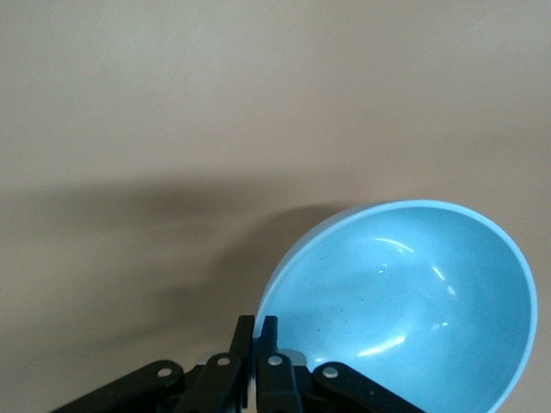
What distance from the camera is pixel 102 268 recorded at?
201mm

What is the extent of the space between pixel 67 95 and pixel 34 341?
0.148m

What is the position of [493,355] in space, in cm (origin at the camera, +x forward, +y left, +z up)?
(15.6, -10.2, -6.9)

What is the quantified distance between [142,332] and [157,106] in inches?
5.68

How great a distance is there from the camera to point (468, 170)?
0.251m

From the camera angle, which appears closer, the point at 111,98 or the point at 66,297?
the point at 111,98

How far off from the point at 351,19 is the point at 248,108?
0.083m

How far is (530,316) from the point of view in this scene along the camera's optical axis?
0.472ft

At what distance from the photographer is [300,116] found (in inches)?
8.18

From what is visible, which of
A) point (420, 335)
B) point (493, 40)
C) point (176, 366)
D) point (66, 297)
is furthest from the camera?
point (493, 40)

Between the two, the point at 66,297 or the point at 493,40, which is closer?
the point at 66,297

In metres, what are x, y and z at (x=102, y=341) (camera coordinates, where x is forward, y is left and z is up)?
(0.213, 0.113, -0.084)

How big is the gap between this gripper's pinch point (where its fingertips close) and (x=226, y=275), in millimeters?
66

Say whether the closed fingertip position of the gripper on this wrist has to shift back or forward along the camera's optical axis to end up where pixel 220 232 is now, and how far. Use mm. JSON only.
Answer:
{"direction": "forward", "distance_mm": 50}

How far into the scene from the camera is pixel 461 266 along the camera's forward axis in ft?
0.531

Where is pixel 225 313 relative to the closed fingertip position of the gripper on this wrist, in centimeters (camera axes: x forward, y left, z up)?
(6.6, 2.6, -0.9)

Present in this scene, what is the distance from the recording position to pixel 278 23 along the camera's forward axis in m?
0.190

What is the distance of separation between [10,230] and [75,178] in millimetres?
45

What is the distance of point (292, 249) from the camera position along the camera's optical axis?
0.150 meters

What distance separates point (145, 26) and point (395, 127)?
6.45 inches

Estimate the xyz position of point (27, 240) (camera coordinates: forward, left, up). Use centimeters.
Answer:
(18.6, 14.1, -1.7)

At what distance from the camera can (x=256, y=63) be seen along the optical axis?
0.193m

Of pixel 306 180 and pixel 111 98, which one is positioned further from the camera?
pixel 306 180

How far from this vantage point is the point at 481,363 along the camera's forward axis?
0.159m

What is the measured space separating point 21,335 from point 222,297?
12.1 centimetres

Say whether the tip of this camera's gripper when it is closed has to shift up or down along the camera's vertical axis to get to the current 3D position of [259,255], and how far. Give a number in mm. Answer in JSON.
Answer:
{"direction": "up", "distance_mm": 32}

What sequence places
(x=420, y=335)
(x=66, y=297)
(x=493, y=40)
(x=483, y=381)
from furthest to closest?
1. (x=493, y=40)
2. (x=66, y=297)
3. (x=420, y=335)
4. (x=483, y=381)
